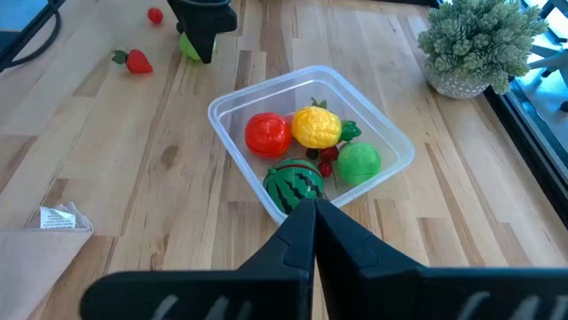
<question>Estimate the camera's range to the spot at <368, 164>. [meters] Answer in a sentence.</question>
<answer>Relative to the camera, the spot at <368, 164> sits at a depth of 0.320 m.</answer>
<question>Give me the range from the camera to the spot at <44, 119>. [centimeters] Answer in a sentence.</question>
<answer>The spot at <44, 119> lies at roughly 37.2 cm from the camera.</answer>
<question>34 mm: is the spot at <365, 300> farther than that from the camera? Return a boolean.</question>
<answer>true</answer>
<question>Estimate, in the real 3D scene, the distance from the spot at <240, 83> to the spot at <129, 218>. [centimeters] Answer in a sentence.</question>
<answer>The segment joining the spot at <240, 83> and the spot at <129, 218> has a length of 25.8 cm.</answer>
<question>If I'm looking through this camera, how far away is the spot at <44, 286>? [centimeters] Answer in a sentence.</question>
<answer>The spot at <44, 286> lies at roughly 24.5 cm from the camera.</answer>
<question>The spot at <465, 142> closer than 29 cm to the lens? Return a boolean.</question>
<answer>false</answer>
